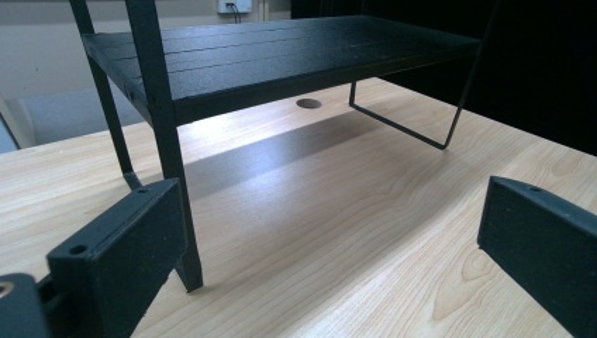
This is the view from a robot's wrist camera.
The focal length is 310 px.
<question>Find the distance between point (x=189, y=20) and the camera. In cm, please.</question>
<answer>160.1</answer>
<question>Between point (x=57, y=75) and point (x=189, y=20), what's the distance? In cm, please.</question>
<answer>66.8</answer>
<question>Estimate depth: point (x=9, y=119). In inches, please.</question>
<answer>51.8</answer>
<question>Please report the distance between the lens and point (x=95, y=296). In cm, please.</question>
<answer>5.6</answer>
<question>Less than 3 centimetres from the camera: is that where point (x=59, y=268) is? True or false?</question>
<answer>False</answer>
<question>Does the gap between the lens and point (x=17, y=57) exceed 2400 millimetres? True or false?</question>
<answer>False</answer>
